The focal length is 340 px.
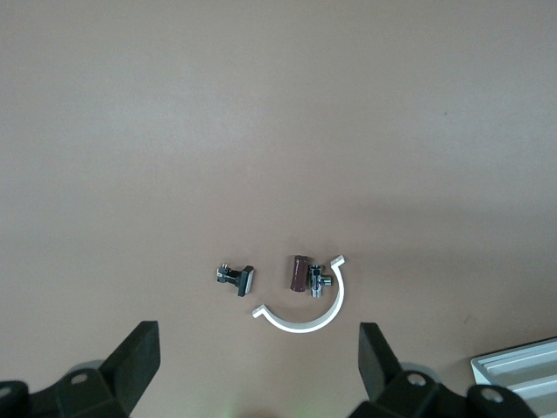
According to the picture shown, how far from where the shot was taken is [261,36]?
573mm

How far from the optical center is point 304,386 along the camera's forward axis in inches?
26.44

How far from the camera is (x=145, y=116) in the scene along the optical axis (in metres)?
0.602

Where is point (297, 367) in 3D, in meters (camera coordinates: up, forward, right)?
(-0.314, 0.666, 0.037)

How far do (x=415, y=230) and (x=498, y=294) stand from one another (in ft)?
0.668

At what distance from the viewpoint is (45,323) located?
0.673 metres

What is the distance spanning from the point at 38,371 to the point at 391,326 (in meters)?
0.720

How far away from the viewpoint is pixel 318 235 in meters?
0.623

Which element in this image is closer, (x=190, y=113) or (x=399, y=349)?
(x=190, y=113)

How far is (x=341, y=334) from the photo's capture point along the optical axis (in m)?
0.651

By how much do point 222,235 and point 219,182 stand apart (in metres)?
0.097

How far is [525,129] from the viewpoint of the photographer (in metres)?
0.578

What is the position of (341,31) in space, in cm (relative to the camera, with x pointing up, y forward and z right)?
(29.7, 56.6, 10.6)

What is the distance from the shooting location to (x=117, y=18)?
0.578 metres

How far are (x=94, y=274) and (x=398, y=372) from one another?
67.4 cm

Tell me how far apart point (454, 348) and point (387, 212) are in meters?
0.301

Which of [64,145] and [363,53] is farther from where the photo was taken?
[64,145]

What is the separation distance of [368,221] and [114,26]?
0.556 metres

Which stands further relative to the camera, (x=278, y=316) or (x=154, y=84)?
(x=278, y=316)

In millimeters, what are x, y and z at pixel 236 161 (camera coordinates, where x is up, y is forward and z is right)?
(84, 608, -76)

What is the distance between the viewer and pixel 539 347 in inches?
24.53
